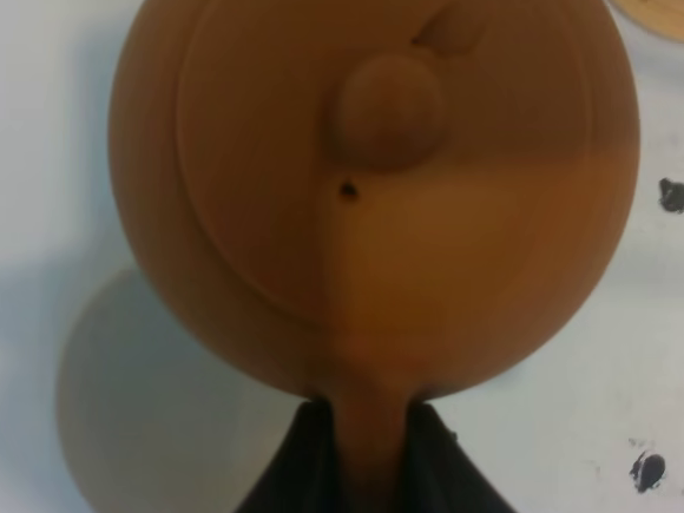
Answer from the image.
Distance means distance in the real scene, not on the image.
**Based on this photo, what's the distance between point (86, 400) and point (644, 431)? Tell me briefly.**
distance from point (86, 400) to point (644, 431) is roughly 19.3 centimetres

**Compare point (81, 439) with point (656, 237): which one is closer to the camera? Answer in a sentence.**
Looking at point (81, 439) and point (656, 237), what sits nearer the lens is point (656, 237).

**please estimate depth for point (177, 400)
Tell me briefly.**
Along the camera's viewing axis, point (177, 400) is 25.8 centimetres out.

**I'd like the distance from the camera to point (86, 400). Tell me briefly.**
The photo places point (86, 400) at a depth of 27.1 centimetres.

**distance point (81, 439) and point (656, 237)
Answer in a sentence.**
Point (656, 237) lies at a distance from point (81, 439) of about 21.3 centimetres.

